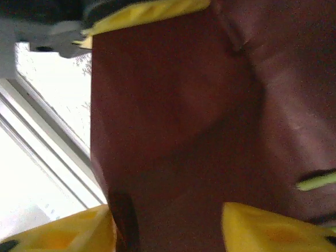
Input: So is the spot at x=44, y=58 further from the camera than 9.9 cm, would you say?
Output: Yes.
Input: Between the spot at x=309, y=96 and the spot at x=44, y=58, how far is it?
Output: About 19.9 cm apart.
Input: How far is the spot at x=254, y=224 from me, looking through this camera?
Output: Somewhere near 7.1 cm.
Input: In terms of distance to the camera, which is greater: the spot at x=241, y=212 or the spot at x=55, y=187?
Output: The spot at x=55, y=187 is the more distant one.
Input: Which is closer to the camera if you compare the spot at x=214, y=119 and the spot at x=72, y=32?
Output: It looks like the spot at x=72, y=32 is nearer.
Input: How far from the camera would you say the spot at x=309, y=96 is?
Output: That's 11.5 cm.
